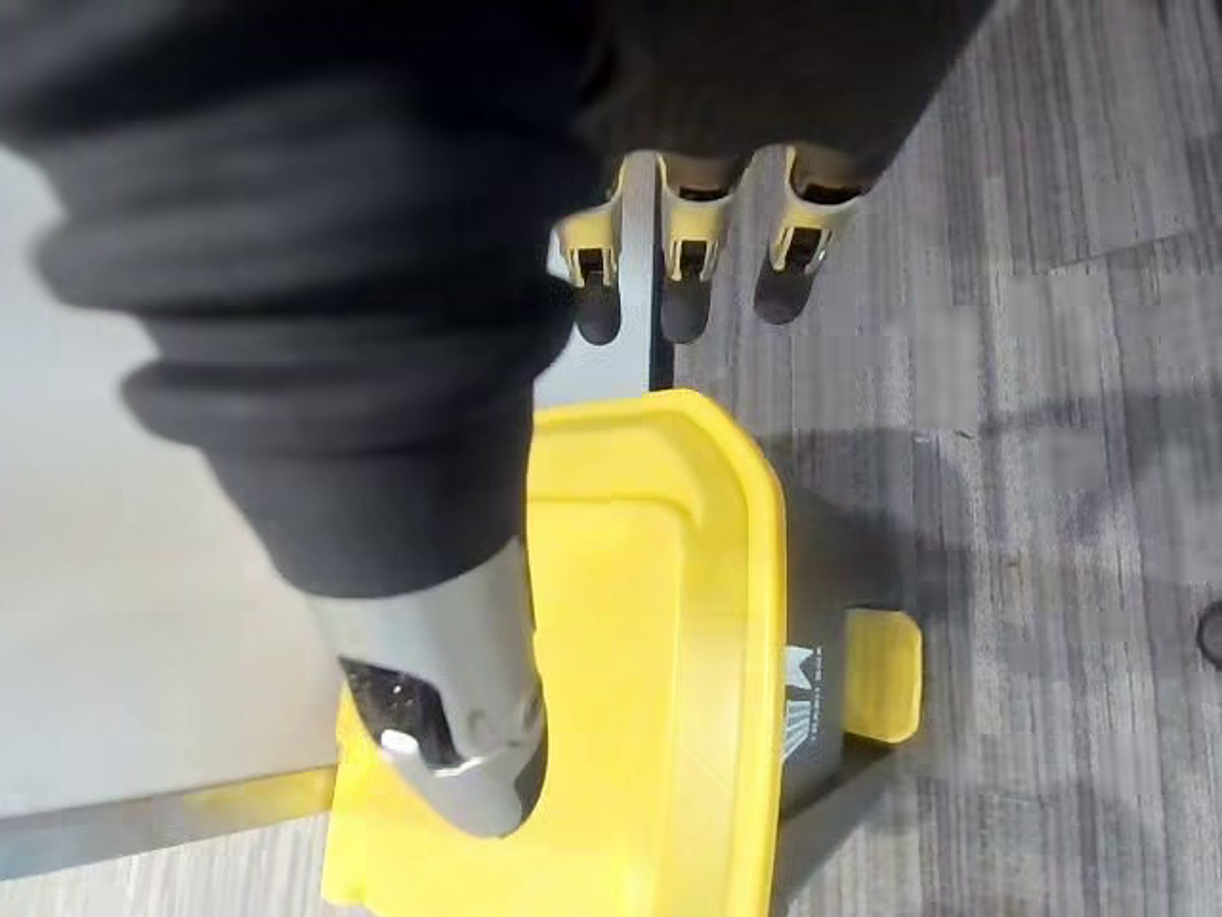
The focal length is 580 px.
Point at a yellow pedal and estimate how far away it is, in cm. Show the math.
Position in the image: (877, 679)
Opposite edges: (884, 610), (884, 742)
Size in pixels = 742 − 610 = 132 px
Physical size ≈ 12.2 cm
Depth = focal length × physical size ÷ size in pixels = 580 × 12.2 ÷ 132 = 53.6 cm
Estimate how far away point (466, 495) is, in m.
0.057
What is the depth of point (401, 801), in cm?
35.5
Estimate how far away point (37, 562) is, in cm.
32.7
